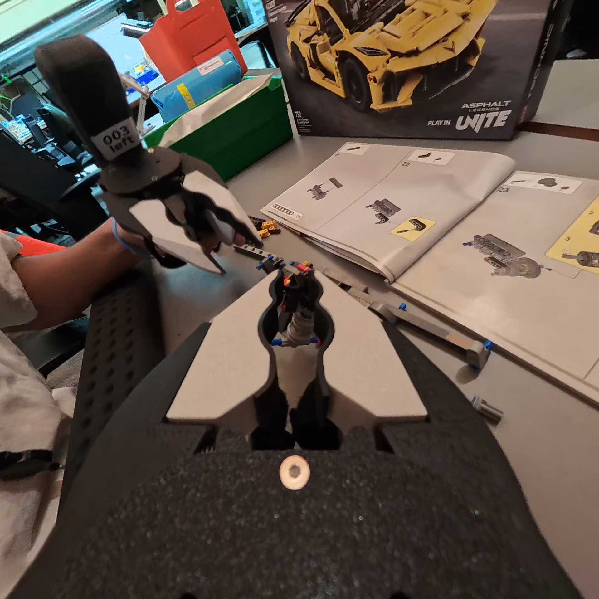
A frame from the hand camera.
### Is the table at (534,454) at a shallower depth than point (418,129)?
yes

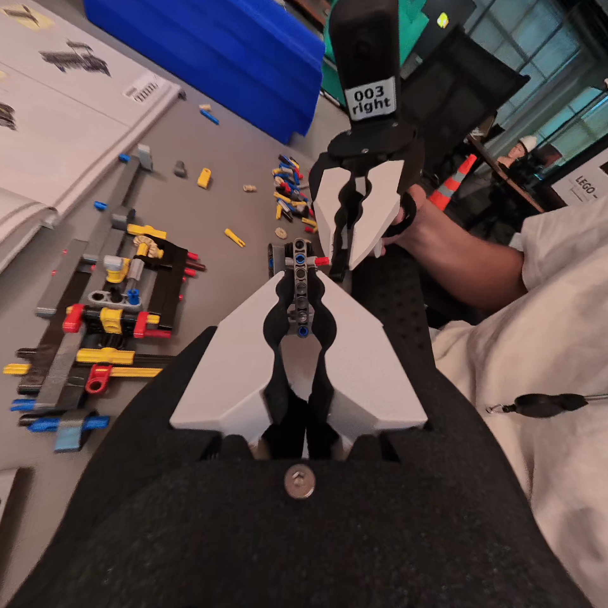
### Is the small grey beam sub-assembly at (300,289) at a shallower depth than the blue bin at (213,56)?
yes

